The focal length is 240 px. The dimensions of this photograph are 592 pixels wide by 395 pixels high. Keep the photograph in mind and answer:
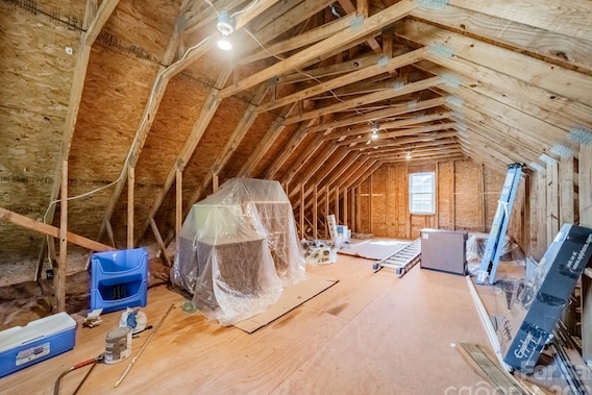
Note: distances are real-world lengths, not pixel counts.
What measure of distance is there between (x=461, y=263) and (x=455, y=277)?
0.28 m

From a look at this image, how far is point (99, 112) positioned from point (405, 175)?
24.6ft

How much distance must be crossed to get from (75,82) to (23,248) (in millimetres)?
2389

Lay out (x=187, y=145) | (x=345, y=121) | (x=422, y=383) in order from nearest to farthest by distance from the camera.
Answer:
(x=422, y=383)
(x=187, y=145)
(x=345, y=121)

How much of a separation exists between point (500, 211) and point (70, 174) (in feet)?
19.5

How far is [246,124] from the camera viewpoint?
357 centimetres

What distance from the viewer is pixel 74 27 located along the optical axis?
1.88 metres

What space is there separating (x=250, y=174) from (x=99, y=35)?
3030 millimetres

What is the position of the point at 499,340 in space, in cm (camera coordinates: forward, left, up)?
(213, -178, -125)

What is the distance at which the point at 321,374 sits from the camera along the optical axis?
175 cm

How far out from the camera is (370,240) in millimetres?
7402

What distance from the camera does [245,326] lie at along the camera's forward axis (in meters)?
2.38

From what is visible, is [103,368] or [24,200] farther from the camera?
[24,200]

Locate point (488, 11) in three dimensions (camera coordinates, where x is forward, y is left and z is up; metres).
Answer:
(1.18, -0.92, 0.89)

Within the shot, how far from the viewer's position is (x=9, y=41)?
1773 millimetres

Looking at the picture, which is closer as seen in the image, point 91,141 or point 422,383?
point 422,383

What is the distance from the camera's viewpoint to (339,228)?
6.83 metres

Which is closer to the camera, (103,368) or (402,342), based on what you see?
(103,368)

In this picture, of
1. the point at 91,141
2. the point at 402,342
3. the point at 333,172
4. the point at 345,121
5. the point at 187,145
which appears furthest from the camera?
the point at 333,172

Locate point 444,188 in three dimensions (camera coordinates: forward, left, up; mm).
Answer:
(7087, -4302, 274)

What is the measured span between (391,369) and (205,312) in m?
1.90

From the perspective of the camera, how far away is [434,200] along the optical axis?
7212mm

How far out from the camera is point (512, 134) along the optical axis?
2.67 metres
